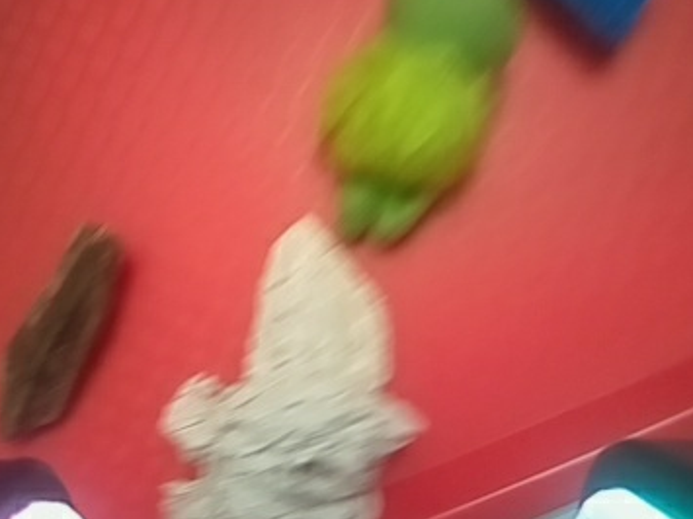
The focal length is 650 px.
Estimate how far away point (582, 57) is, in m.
0.221
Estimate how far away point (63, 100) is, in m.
0.233
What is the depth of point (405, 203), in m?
0.213
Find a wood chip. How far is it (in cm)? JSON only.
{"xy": [51, 350], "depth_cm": 21.6}
